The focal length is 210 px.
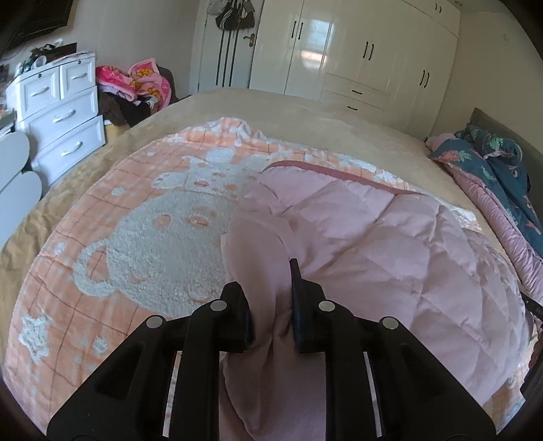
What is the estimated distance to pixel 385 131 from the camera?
109.5cm

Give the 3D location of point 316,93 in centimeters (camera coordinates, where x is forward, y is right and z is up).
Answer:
(202.3, 50.1, 138.4)

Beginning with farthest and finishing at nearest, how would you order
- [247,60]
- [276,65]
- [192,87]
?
[192,87] → [247,60] → [276,65]

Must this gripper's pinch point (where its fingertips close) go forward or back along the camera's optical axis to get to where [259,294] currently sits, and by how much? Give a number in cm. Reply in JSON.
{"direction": "back", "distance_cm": 4.1}

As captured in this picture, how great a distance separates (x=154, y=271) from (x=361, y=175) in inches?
17.59

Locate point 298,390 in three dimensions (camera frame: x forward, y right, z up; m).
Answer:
(0.068, 0.012, -0.076)

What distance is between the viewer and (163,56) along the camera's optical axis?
5.232 feet

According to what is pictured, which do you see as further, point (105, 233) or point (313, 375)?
point (105, 233)

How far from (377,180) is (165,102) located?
5.936 feet

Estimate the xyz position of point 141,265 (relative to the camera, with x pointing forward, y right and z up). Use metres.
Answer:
(0.197, -0.146, -0.055)

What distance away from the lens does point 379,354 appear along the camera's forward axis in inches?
2.10

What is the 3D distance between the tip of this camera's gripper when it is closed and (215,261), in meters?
0.117

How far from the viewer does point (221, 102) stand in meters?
0.802

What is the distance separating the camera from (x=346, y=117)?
42.27 inches

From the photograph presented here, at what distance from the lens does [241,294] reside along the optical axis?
0.085 metres

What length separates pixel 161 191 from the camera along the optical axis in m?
0.290

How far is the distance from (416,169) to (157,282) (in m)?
0.887

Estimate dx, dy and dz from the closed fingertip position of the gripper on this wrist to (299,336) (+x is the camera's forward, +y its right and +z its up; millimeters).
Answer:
(-64, 11, -9)

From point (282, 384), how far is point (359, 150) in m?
0.705

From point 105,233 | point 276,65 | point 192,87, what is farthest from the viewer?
point 192,87

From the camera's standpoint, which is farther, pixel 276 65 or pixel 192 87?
pixel 192 87

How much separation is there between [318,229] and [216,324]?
13.5 cm

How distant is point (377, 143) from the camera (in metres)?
0.793

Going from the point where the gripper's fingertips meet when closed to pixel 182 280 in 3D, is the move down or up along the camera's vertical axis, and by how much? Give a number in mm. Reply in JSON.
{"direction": "down", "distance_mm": 33}

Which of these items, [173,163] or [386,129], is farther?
[386,129]

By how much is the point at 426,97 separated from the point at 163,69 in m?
2.950

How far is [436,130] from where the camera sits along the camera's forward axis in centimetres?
192.8
